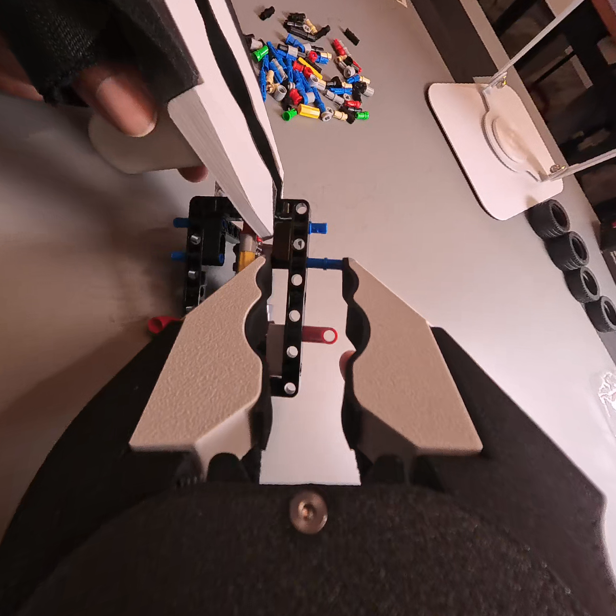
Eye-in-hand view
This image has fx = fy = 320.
**Looking at this photo, what's the depth of pixel (195, 14)?**
9.8 cm

**How far away from the viewer does pixel (353, 248) sit?**
23.0 cm

**What's the camera depth reading for pixel (434, 349)?**
8.6 cm

